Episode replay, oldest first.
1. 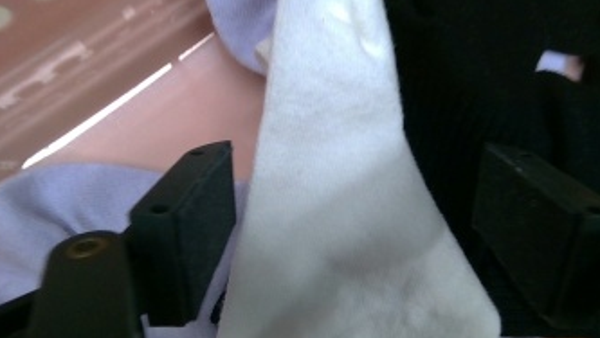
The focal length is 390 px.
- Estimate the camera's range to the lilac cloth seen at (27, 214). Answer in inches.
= 4.4
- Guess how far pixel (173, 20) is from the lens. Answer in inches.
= 5.0
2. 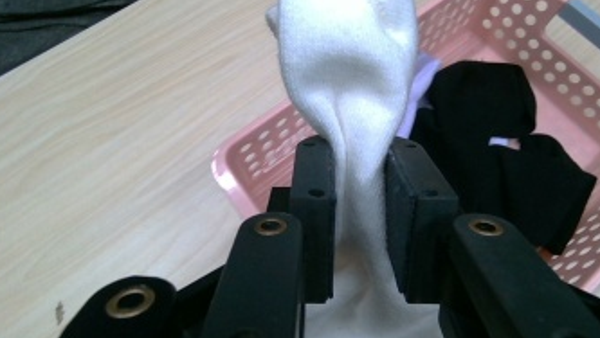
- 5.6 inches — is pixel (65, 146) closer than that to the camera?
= No.
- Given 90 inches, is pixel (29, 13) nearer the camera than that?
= Yes.
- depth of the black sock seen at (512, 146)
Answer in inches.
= 12.9
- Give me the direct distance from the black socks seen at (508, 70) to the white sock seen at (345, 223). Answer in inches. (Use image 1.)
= 2.7
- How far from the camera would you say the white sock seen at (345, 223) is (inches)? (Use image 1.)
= 4.2
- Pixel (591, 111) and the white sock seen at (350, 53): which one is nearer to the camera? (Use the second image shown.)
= white sock seen at (350, 53)
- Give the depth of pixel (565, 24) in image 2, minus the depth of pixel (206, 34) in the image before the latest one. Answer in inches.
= 9.8
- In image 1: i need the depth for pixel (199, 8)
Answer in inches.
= 5.0
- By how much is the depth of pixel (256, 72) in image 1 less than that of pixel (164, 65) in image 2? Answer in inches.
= 9.7
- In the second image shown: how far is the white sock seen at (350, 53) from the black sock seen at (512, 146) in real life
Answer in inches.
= 11.2
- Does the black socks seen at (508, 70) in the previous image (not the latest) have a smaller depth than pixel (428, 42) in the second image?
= Yes.
